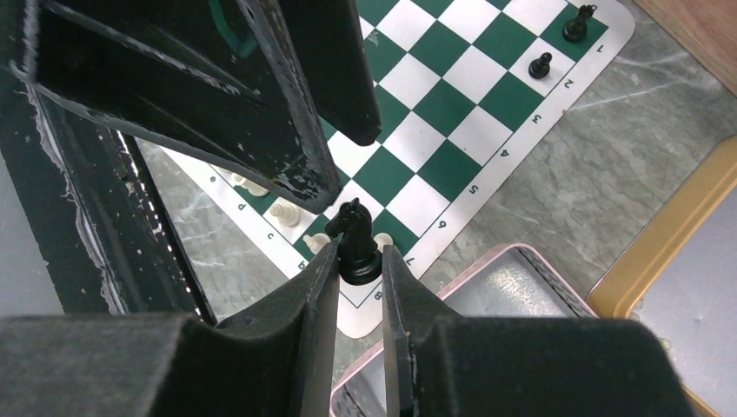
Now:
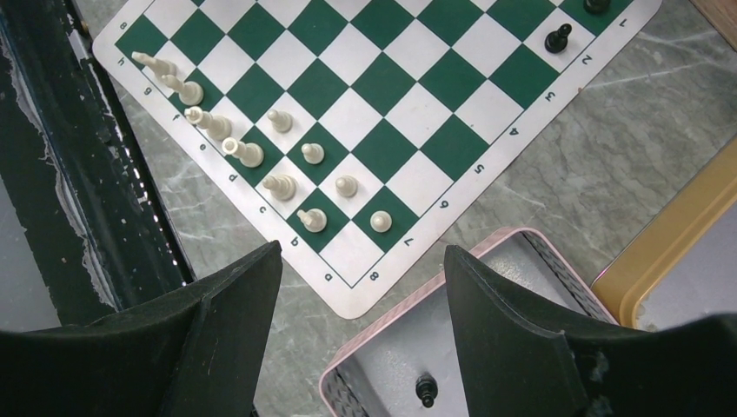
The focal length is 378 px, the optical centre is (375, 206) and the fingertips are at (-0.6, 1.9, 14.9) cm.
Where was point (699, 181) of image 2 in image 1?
[683, 192]
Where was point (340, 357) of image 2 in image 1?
[347, 375]
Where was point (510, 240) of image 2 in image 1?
[506, 255]
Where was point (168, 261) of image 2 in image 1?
[181, 289]
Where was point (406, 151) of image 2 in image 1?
[403, 175]
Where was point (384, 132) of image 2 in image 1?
[382, 158]
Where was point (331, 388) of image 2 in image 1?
[341, 406]
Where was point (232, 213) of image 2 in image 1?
[241, 240]
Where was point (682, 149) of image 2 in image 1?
[665, 163]
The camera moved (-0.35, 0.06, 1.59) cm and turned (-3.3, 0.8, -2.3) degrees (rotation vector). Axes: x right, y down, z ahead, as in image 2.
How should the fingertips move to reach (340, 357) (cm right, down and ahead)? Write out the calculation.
Same point in image 1: (347, 375)
Lens distortion: small
Corrected for the turn = (347, 375) rotated by (3.3, -0.8, 2.3) degrees = (336, 348)
Disparity in y = 348 − 357 = -9 px, too small to triangulate
Depth ≈ 24.0 cm
Right of the camera = (x − centre x) × depth ÷ focal length = (340 − 375) × 24.0 ÷ 378 = -2.2 cm
Down from the camera = (y − centre y) × depth ÷ focal length = (357 − 206) × 24.0 ÷ 378 = 9.6 cm
From the fingertips = (right, down, depth) − fingertips = (-2.2, 9.6, 24.0) − (-0.6, 1.9, 14.9) = (-1.6, 7.7, 9.1) cm
Between the fingers? no
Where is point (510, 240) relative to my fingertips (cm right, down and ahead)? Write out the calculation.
Same point in image 1: (506, 255)
Lens distortion: small, but there's too little parallax to triangulate reliably
Depth ≈ 27.3 cm
Right of the camera = (x − centre x) × depth ÷ focal length = (510 − 375) × 27.3 ÷ 378 = 9.8 cm
Down from the camera = (y − centre y) × depth ÷ focal length = (240 − 206) × 27.3 ÷ 378 = 2.5 cm
From the fingertips = (right, down, depth) − fingertips = (9.8, 2.5, 27.3) − (-0.6, 1.9, 14.9) = (10.4, 0.6, 12.4) cm
Between the fingers? no
